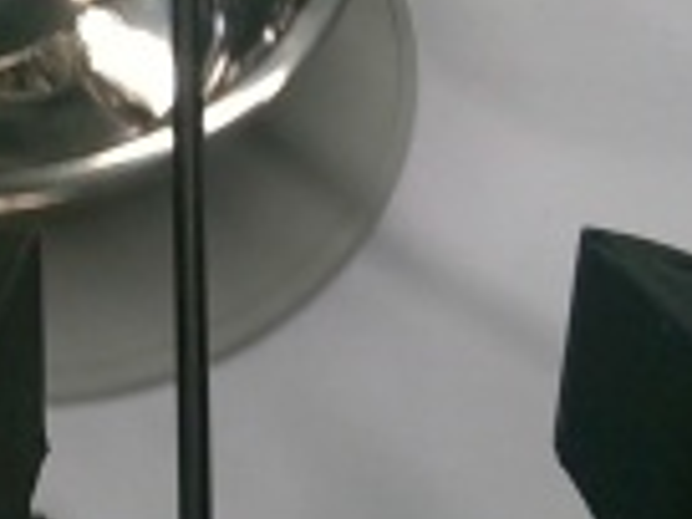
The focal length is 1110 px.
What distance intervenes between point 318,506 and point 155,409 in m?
0.036

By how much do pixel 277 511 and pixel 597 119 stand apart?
4.37 inches

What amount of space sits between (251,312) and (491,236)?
53 mm

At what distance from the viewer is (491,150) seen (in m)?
0.244

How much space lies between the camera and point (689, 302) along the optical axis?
0.087 metres

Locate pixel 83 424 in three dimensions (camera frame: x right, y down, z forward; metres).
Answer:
(-0.051, 0.032, 0.211)

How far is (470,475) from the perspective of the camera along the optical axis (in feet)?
0.701

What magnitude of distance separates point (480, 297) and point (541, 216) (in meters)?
0.023

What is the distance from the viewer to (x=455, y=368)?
0.730 feet

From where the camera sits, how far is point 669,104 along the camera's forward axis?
25.3cm

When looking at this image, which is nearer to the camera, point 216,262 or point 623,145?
point 216,262

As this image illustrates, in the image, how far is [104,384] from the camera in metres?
0.211

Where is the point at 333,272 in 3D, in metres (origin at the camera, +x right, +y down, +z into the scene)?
(-0.003, 0.002, 0.227)

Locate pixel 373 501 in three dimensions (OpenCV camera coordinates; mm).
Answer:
(4, 45, 210)

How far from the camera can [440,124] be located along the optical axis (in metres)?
0.246

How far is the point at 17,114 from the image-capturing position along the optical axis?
229 mm

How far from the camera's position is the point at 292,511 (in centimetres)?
20.8

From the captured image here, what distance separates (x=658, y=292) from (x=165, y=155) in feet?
0.353

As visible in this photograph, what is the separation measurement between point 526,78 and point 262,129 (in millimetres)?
61
